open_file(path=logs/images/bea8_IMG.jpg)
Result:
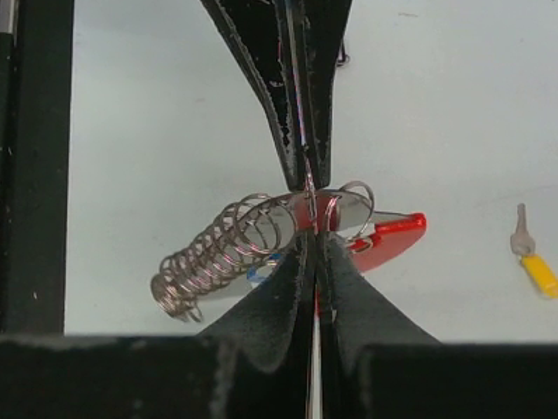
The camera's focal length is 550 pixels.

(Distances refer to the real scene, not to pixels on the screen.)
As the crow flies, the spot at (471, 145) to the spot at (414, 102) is 7.0 cm.
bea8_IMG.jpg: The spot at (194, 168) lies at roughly 42.3 cm from the camera.
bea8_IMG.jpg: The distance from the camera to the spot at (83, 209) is 39.1 cm.
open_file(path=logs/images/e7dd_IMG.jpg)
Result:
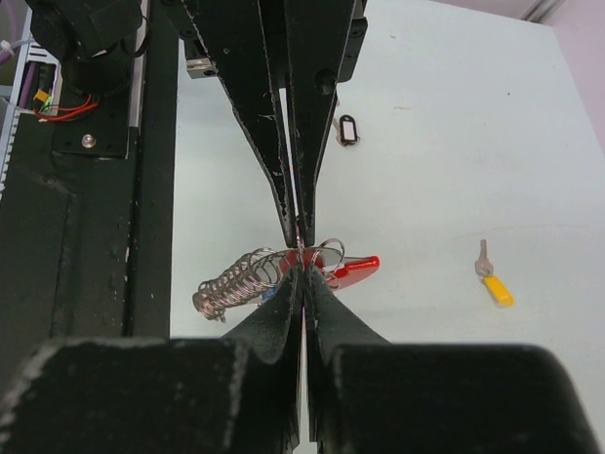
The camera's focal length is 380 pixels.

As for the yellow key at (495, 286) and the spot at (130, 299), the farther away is the yellow key at (495, 286).
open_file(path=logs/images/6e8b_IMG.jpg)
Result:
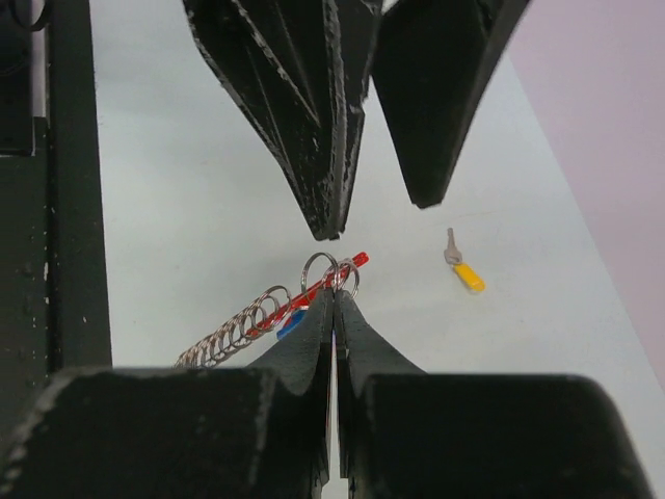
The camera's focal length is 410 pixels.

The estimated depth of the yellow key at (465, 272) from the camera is 50.2 cm.
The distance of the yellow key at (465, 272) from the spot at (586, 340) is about 21.8 cm.
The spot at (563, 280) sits 58.6 cm from the camera.
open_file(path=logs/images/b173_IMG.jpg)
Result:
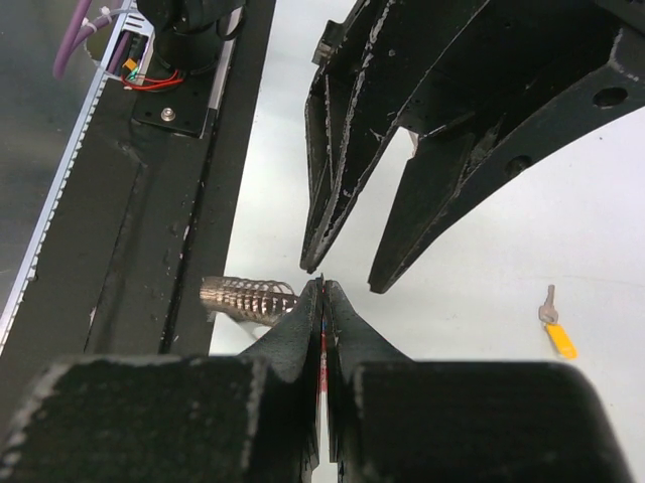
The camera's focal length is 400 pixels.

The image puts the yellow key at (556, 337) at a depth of 45.7 cm.
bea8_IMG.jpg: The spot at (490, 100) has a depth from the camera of 53.8 cm.
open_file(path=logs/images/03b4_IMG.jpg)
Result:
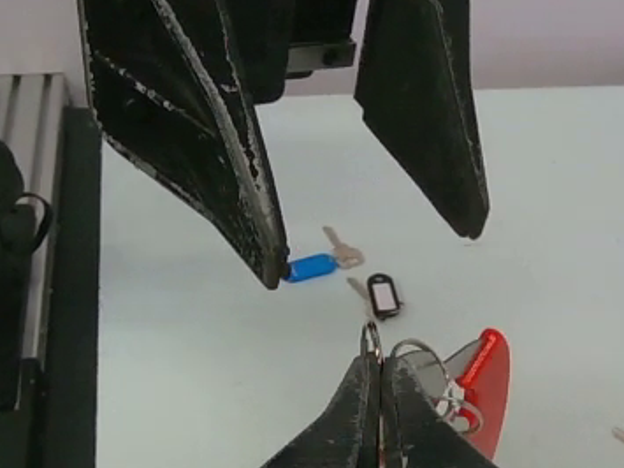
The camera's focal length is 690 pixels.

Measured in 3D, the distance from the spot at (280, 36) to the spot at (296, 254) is 38.2 cm.
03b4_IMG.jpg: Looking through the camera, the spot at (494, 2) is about 77.0 cm away.
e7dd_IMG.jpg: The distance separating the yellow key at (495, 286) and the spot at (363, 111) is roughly 29.0 cm.
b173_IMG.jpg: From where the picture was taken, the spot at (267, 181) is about 43.2 cm away.
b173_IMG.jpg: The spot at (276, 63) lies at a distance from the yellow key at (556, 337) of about 47.1 cm.
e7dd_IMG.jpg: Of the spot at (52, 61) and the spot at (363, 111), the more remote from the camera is the spot at (363, 111).
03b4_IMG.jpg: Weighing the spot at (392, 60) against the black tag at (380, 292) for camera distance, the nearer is the spot at (392, 60).
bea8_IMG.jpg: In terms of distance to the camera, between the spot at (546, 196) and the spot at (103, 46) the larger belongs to the spot at (546, 196).
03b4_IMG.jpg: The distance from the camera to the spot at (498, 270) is 58.3 cm.
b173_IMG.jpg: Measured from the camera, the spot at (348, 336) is 9.1 cm away.
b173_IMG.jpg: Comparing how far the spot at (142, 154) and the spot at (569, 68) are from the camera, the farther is the spot at (142, 154).
